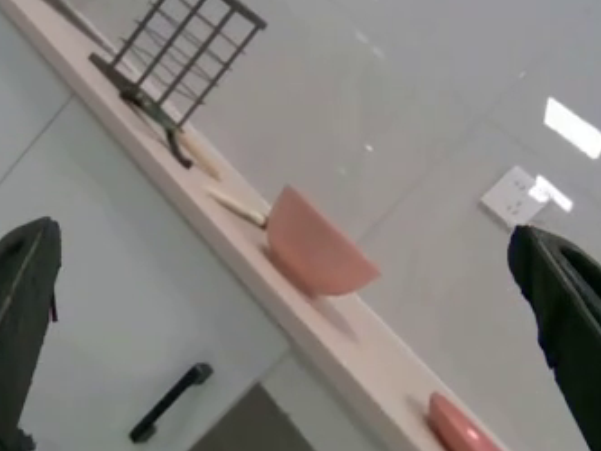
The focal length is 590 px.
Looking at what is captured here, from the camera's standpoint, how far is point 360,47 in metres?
1.235

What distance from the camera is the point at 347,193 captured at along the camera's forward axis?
117.2 cm

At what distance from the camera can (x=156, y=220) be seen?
583 millimetres

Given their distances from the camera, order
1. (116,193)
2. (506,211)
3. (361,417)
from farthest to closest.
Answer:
(506,211)
(116,193)
(361,417)

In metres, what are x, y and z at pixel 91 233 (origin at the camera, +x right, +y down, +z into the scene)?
(-0.223, 0.008, 0.611)

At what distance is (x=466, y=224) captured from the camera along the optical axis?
1.087 metres

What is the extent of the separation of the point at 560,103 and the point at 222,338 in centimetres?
81.6

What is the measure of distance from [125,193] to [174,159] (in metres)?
0.093

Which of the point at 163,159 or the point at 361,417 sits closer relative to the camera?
the point at 361,417

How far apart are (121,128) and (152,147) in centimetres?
3.7

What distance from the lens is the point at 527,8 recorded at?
1.137 metres

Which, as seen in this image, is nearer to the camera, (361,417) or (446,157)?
(361,417)

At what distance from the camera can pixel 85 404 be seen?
0.568 m

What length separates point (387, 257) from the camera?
3.665ft

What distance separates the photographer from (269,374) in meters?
0.511

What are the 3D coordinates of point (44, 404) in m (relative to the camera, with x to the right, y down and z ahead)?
(-0.267, 0.187, 0.585)

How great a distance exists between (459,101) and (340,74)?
0.246 meters
